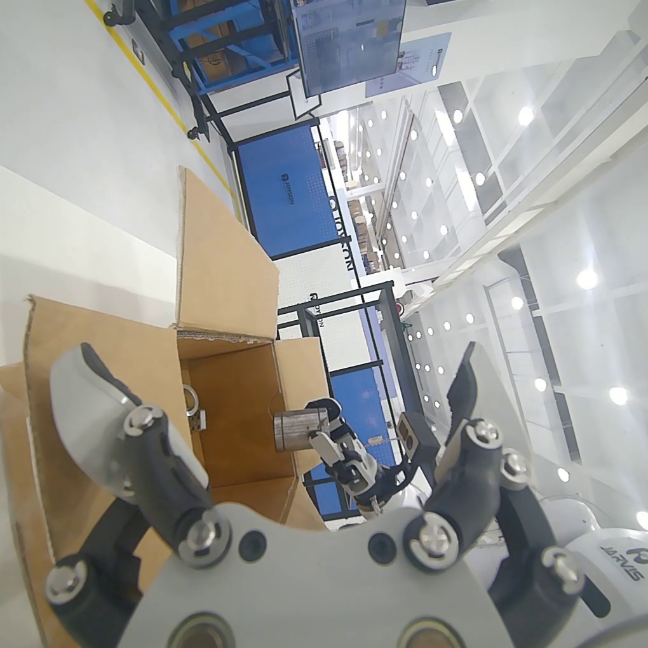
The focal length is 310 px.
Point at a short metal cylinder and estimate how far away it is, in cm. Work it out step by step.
Position in the image: (292, 425)
Edges: (274, 433), (327, 426)
Apparent size = sqrt((327 - 274)^2 + (433 - 426)^2) = 53 px
Actual size: about 6.5 cm
Depth = focal length * actual size / apparent size = 310 * 6.5 / 53 = 38.0 cm
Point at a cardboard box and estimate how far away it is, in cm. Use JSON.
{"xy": [213, 281], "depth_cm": 25.3}
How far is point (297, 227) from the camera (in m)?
3.291
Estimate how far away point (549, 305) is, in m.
4.321
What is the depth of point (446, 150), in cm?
465.5
